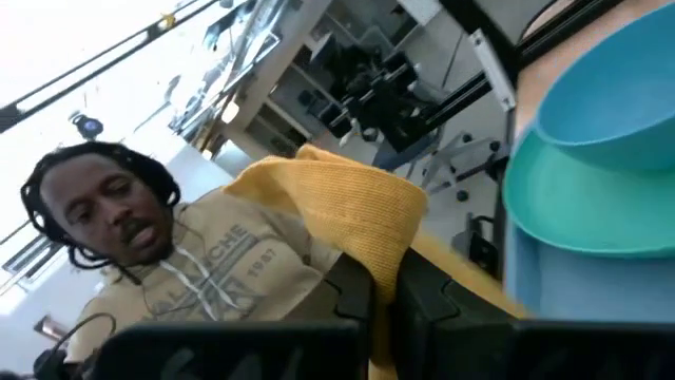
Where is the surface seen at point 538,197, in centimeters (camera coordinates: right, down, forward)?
(20.7, 0.6, 35.1)

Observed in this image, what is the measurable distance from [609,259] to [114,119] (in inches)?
181.58

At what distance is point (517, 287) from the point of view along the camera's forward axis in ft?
0.979

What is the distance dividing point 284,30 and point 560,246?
5119 millimetres

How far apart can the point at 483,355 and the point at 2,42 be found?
13.328 ft

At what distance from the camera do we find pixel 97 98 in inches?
141.16

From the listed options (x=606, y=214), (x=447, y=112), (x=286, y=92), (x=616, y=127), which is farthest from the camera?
(x=286, y=92)

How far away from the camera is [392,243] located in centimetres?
8.6

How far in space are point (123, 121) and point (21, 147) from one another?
101.4 cm

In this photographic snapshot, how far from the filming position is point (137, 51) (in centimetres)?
371.0

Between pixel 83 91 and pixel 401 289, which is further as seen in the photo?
pixel 83 91

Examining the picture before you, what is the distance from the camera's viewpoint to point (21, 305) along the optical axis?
9.830 ft

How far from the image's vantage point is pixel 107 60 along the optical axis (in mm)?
3461

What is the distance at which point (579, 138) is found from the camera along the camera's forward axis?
1.053ft

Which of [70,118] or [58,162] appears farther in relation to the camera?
[70,118]

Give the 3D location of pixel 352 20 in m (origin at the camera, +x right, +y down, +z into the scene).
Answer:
(0.194, -2.419, 4.795)

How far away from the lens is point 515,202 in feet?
1.159
